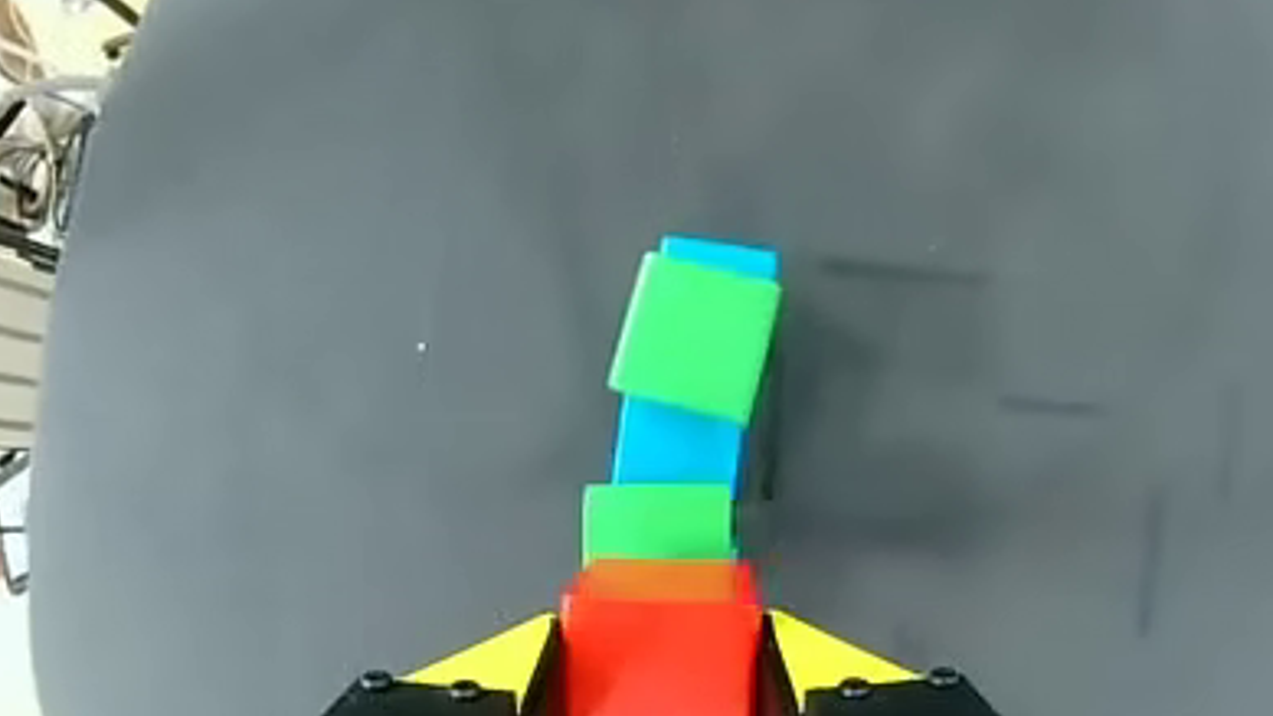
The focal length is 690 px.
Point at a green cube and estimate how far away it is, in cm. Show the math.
Position in the image: (698, 331)
Opposite edges: (627, 320), (763, 354)
Apparent size = √((763 - 627)² + (354 - 320)²) = 140 px
Physical size ≈ 2.9 cm
Distance = focal length · physical size / apparent size = 690 · 2.9 / 140 = 14.3 cm
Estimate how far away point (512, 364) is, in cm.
20.4
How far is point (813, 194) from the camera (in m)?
0.20
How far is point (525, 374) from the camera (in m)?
0.20
